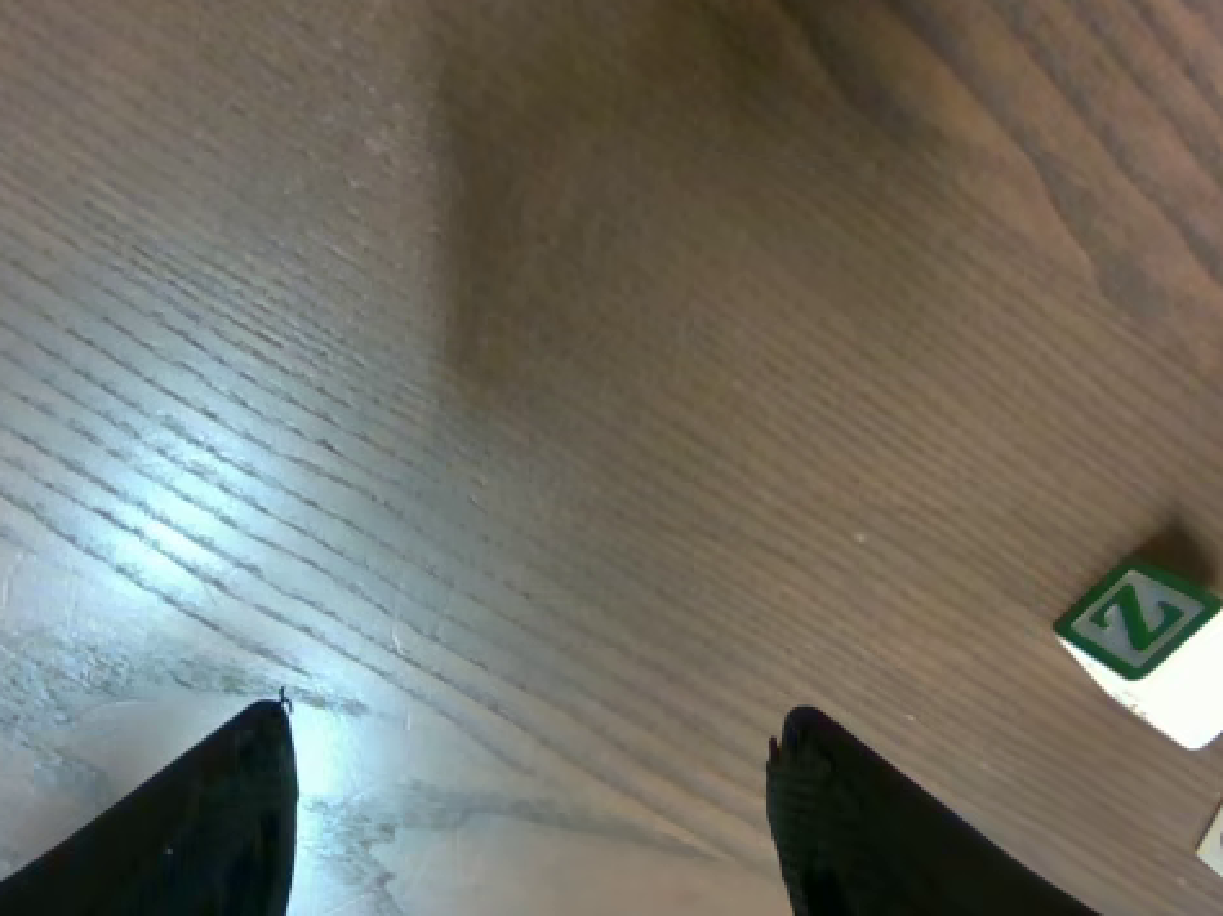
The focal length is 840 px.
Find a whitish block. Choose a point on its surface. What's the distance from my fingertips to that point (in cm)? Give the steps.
Where the fingertips would meet: at (526, 749), depth ≈ 9.5 cm
Whitish block: at (1152, 630), depth ≈ 21.0 cm
Ahead = object depth − fingertip depth = 21.0 − 9.5 = 11.5 cm
Right of the fingertips ≈ 15.7 cm
Down from the fingertips ≈ 1.1 cm
Distance = √(ahead² + right² + down²) = √(11.5² + 15.7² + 1.1²) = 19.5 cm
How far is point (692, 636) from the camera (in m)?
0.21
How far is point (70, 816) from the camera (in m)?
0.20
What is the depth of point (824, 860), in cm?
7.9
